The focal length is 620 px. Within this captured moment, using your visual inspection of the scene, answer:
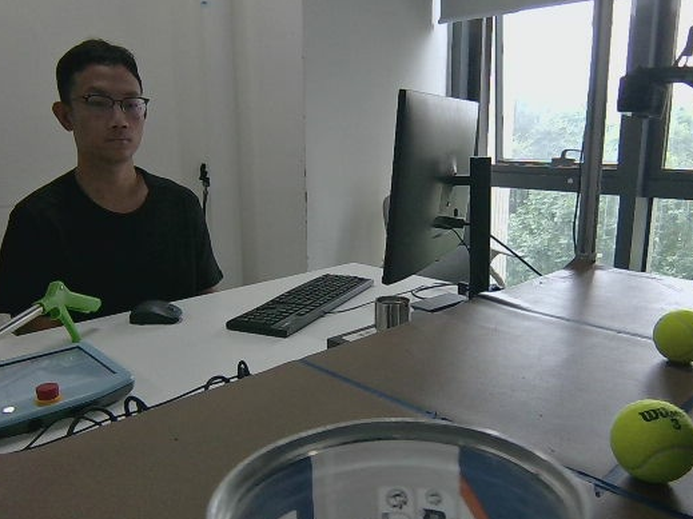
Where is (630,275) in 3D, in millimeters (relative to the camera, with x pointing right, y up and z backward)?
(570, -32, -1242)

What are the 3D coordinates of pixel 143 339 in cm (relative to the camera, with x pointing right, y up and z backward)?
(-38.8, -15.3, -118.6)

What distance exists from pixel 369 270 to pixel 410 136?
0.766 m

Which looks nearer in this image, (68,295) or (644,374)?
(644,374)

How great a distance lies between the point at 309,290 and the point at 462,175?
0.452 meters

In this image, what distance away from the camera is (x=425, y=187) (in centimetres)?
110.7

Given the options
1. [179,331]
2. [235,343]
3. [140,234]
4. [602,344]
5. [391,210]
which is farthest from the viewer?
[140,234]

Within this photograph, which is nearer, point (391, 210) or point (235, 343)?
point (391, 210)

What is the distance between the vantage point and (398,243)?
3.403ft

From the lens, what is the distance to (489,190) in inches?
46.47

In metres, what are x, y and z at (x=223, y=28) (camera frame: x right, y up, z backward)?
(-0.491, 0.924, -2.513)

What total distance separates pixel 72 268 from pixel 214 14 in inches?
59.81

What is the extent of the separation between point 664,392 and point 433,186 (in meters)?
0.577

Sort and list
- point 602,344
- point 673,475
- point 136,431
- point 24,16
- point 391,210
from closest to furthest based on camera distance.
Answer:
point 673,475 → point 136,431 → point 602,344 → point 391,210 → point 24,16

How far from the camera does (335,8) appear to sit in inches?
95.66

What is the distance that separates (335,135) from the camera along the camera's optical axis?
2.517 m

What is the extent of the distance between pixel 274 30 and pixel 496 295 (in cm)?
168.7

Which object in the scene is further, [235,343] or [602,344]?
[235,343]

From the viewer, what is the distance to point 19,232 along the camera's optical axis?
4.269 feet

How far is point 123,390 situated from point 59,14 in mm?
1967

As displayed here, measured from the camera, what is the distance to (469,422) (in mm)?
623

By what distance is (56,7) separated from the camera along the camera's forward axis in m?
2.342

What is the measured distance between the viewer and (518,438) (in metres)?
0.590
